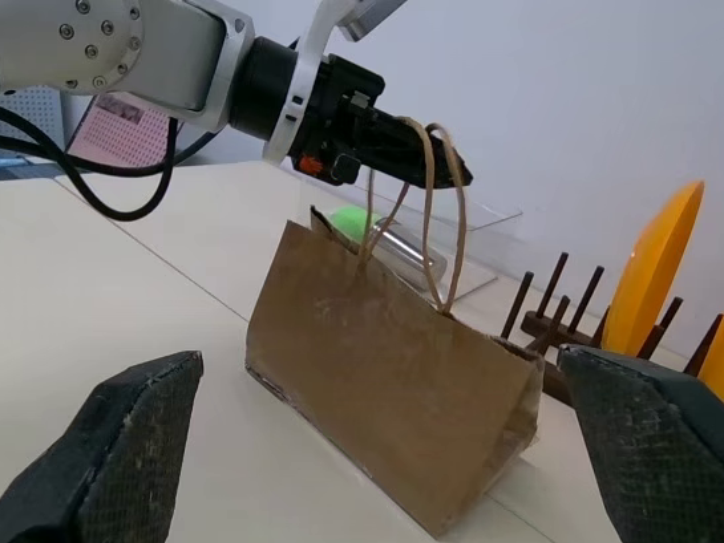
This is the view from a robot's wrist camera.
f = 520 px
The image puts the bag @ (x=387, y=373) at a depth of 12.3 inches.
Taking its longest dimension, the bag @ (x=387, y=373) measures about 7.8 inches.
